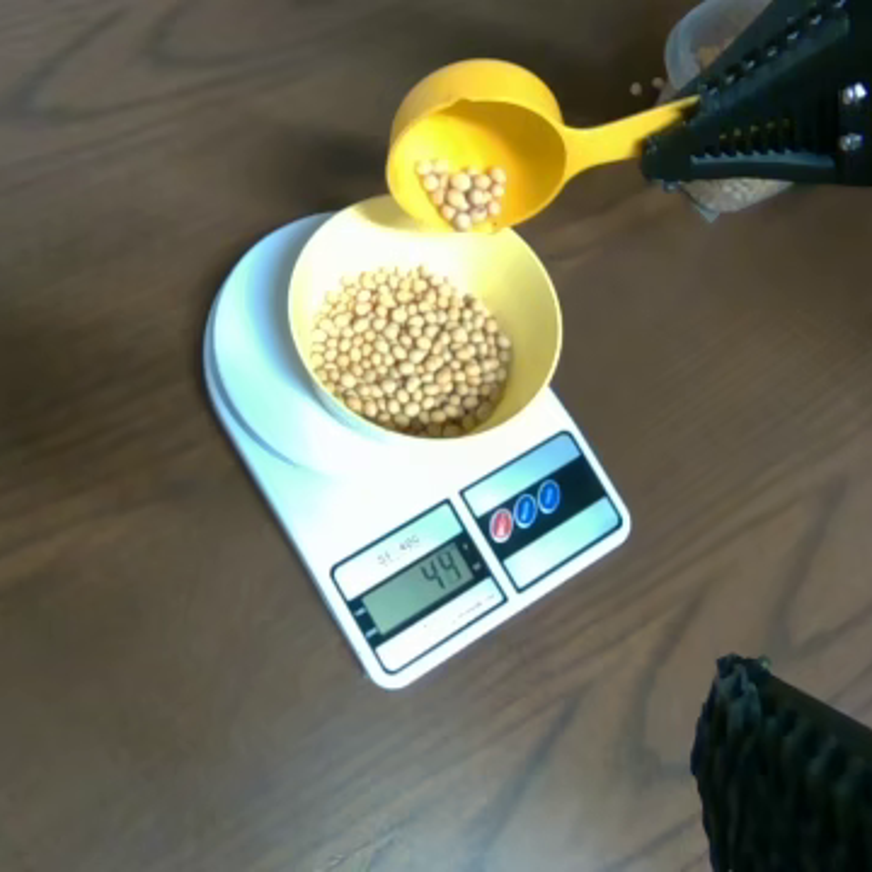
How far away along the pointing direction is the yellow scoop @ (480, 117) from the gripper fingertips?
9.1 inches along the approach axis.
Which side would I find the bowl @ (371, 238) on relative to my fingers, left or right?
right
side-to-side offset of the yellow scoop @ (480, 117) from fingertips
For the yellow scoop @ (480, 117): 2.0 inches right.
Is the scale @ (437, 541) beyond where the jaws end up after a 5 inches advance along their pointing direction?
Yep
L/R offset to the scale from the tips?
For the scale: 1.8 inches right.
Looking at the wrist camera feed, what's the up/down separation between the yellow scoop @ (480, 117) and the gripper's pointing line?
Nudge it 2.0 inches up.
